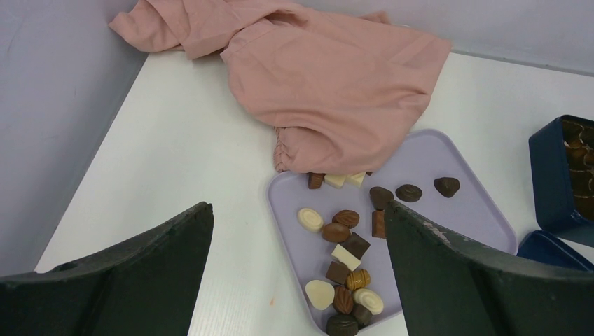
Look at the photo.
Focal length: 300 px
With respect to the gripper's fingertips, which is closer: the pink cloth located at (335,73) or the dark blue box located at (560,220)? the pink cloth
Does 30 cm of forward motion undershoot the chocolate located at (446,185), in terms of where the gripper's fingertips end up? (Y/N) N
Given a maximum fingertip travel of 50 cm, is the lilac tray located at (426,160) out of reach of the gripper? (Y/N) N
Toward the chocolate located at (446,185), does the pink cloth located at (335,73) need to move up or down in the image? down
Which sideways direction should the gripper take to stay clear of the chocolate located at (446,185)? left
